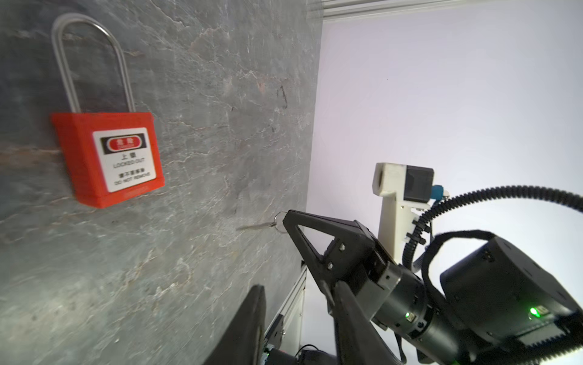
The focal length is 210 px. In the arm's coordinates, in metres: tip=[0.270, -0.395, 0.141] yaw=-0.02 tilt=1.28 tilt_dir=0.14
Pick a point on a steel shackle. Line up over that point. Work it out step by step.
Steel shackle: pixel (69, 18)
Spot straight below the gripper: (102, 249)
Gap right in the image: about 0.015 m (measured in the arm's xy plane; from this camera angle, the point appears left of the landing spot)
Gap up in the image: about 0.118 m
Image right, in the arm's axes = (cos(yaw), sin(yaw)) = (cos(-0.02), sin(-0.02)) = (1.000, -0.020)
Image up, in the arm's axes = (-sin(yaw), cos(yaw)) = (0.020, 1.000)
Move = gap right * image right + gap up * image up = 0.015 * (1.000, -0.020) + 0.118 * (0.020, 1.000) = (0.017, 0.118) m
New position = tip + move = (0.270, -0.395) + (0.017, 0.118) = (0.287, -0.277) m
Length of the move = sqrt(0.017^2 + 0.118^2) = 0.119 m
Lined up before moving (within 0.02 m)? 0.119 >= 0.02, so no
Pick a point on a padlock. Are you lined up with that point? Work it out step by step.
Padlock: pixel (108, 142)
Spot straight below the gripper: (102, 249)
Gap right in the image: about 0.006 m
Gap up in the image: about 0.061 m
Image right, in the arm's axes = (cos(yaw), sin(yaw)) = (cos(-0.02), sin(-0.02)) = (1.000, -0.020)
Image up, in the arm's axes = (-sin(yaw), cos(yaw)) = (0.020, 1.000)
Move = gap right * image right + gap up * image up = 0.006 * (1.000, -0.020) + 0.061 * (0.020, 1.000) = (0.007, 0.061) m
New position = tip + move = (0.270, -0.395) + (0.007, 0.061) = (0.277, -0.334) m
Length of the move = sqrt(0.007^2 + 0.061^2) = 0.061 m
Lined up (within 0.02 m)? 0.061 >= 0.02, so no
